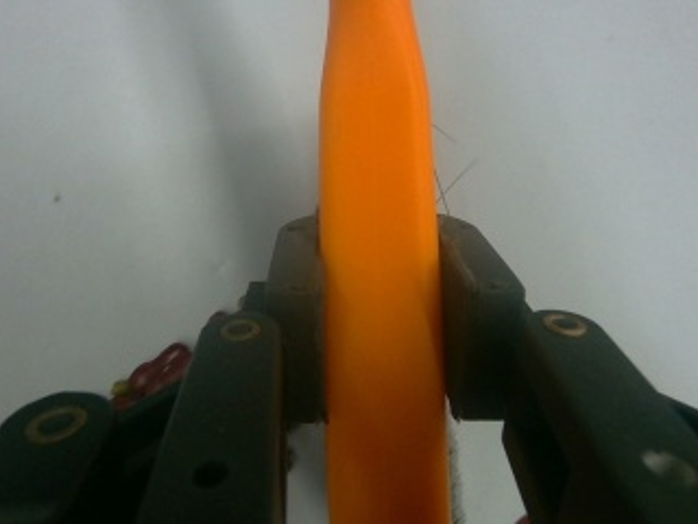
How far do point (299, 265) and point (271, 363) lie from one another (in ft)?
0.073

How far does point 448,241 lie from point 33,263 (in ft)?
0.347

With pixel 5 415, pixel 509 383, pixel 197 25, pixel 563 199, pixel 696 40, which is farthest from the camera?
pixel 696 40

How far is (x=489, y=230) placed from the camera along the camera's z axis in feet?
0.546

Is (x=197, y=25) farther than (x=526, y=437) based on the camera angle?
Yes

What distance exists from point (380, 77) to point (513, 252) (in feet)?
0.352

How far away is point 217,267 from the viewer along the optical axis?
0.135 meters

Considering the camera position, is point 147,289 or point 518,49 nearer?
point 147,289

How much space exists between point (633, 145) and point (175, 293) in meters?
0.187

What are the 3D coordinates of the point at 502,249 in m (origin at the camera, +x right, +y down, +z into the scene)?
(0.054, -0.004, 0.167)

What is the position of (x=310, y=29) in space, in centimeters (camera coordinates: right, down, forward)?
(-1.3, -7.8, 15.9)

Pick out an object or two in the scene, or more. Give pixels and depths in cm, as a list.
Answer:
- orange handle (374, 219): 8.1 cm
- worktop (42, 164): 12.6 cm

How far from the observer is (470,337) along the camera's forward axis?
0.077 m

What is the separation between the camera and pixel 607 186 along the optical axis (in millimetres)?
188

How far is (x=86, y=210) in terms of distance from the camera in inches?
5.02

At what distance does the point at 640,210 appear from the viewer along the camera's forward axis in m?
0.191

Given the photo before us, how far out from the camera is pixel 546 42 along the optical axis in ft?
0.626

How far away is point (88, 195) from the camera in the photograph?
0.128 metres
